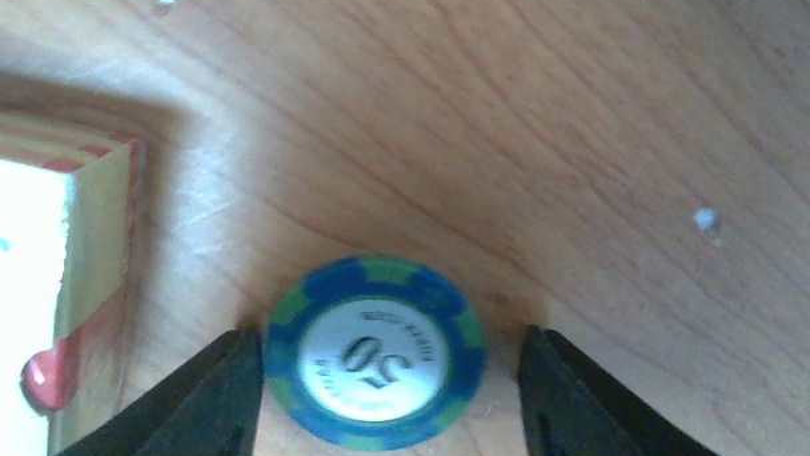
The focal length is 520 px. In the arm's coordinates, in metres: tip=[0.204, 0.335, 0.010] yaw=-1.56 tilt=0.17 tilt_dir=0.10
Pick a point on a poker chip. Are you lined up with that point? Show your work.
Poker chip: at (376, 352)
Where the gripper would land: (390, 357)
Offset right in the picture ≈ -0.002 m
Offset up in the picture ≈ 0.004 m
Picture right, in the arm's axes = (cos(yaw), sin(yaw)) = (cos(-1.56), sin(-1.56)) = (0.011, -1.000)
Picture up, in the arm's axes = (-sin(yaw), cos(yaw)) = (1.000, 0.011)
Move = offset right × picture right + offset up × picture up = -0.002 × (0.011, -1.000) + 0.004 × (1.000, 0.011) = (0.004, 0.002) m
Target = tip + move = (0.204, 0.335) + (0.004, 0.002) = (0.208, 0.337) m
Distance to move = √(0.004² + 0.002²) = 0.004 m
Lined up (within 0.02 m)? 0.004 < 0.02, so yes
